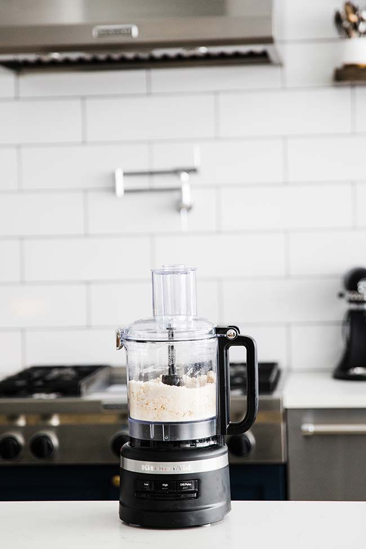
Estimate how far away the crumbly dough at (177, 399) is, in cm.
293.5
